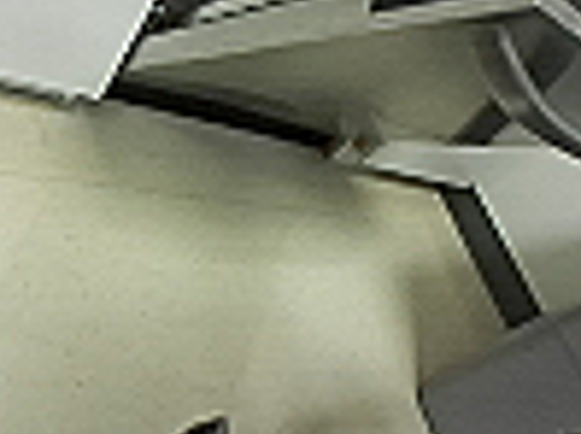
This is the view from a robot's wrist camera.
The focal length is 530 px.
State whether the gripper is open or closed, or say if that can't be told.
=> It can't be told, because no gripper is clearly visible in the photo.
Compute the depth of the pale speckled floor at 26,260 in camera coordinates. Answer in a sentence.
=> The camera is 80.2 cm from the pale speckled floor at 26,260.
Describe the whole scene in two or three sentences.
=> A blurry, tilted view shows a pale, speckled surface filling much of the photo, with soft shadows across it. Light panels with dark edges run along the top and right, and a curved grey shape is in the upper right corner. A plain grey area fills the lower right corner.
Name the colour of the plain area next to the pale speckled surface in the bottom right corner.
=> Grey
